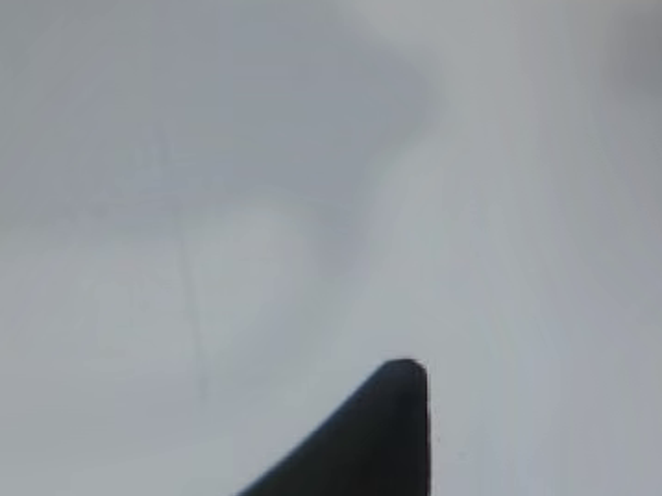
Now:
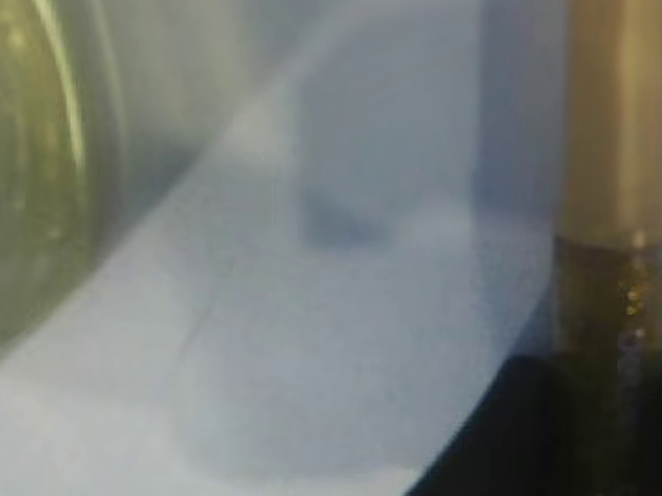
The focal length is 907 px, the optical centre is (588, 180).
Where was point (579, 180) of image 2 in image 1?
out of view
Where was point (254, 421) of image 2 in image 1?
out of view
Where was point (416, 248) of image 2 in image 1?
out of view
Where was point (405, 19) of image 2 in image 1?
out of view
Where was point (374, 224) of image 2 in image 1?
out of view
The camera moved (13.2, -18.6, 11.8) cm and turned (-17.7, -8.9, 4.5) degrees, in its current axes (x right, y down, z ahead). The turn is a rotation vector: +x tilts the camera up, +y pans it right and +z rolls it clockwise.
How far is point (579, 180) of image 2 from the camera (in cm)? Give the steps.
Match in image 1: out of view, so can't triangulate
Depth by eye ~ 9.7 cm
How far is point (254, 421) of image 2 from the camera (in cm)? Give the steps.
Match in image 1: out of view, so can't triangulate
Depth by eye ~ 11.5 cm
